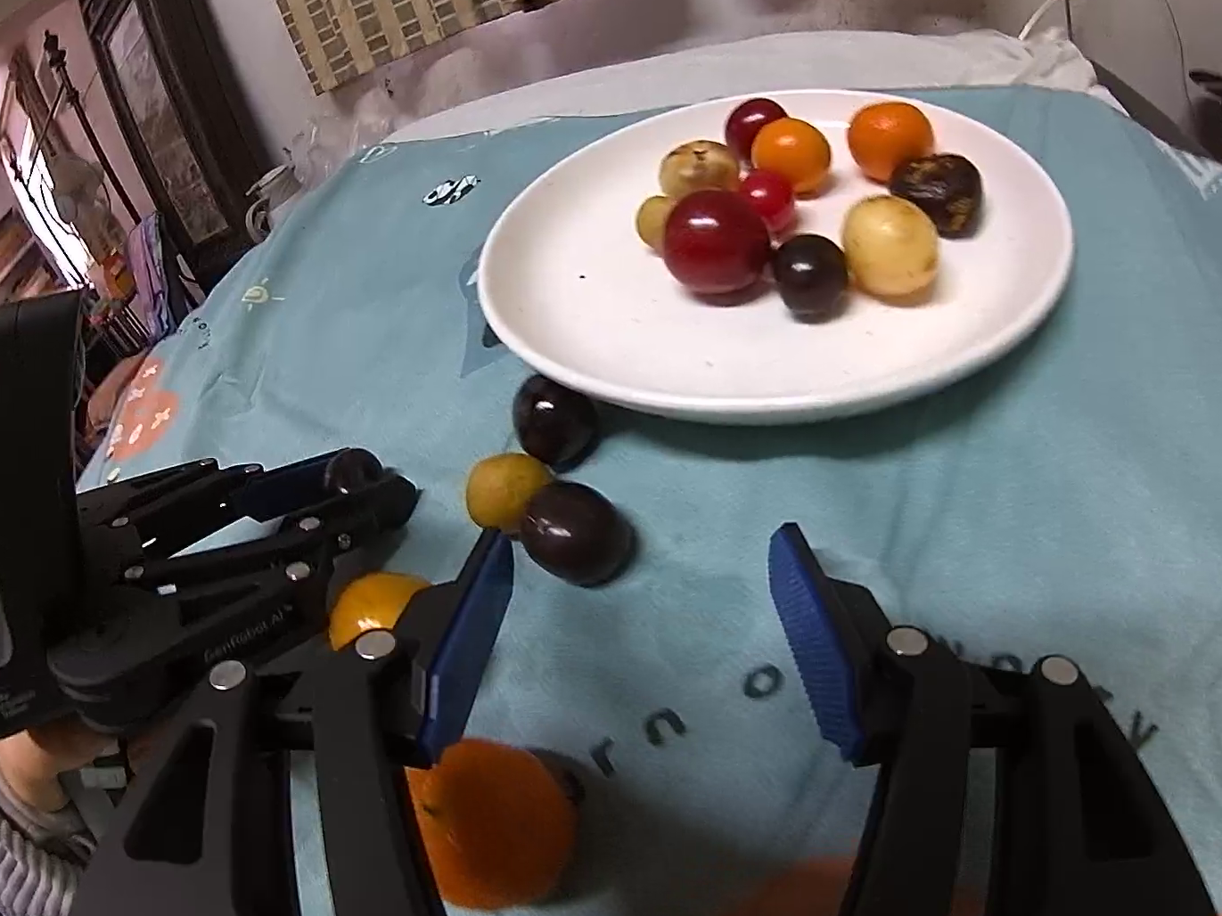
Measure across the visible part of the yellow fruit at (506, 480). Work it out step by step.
Real size ≈ 2.7 cm
Edge pixels: (477, 524), (525, 454)
Apparent size = √((525 - 477)² + (524 - 454)²) = 85 px
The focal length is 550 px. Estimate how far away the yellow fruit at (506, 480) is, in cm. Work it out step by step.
Depth = focal length · real size / apparent size = 550 · 2.7 / 85 = 17.5 cm
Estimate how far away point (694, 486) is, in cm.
16.3
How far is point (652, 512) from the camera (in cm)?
16.2
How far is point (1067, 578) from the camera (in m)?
0.105
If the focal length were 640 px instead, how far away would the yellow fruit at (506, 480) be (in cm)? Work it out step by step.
Depth = focal length · real size / apparent size = 640 · 2.7 / 85 = 20.3 cm
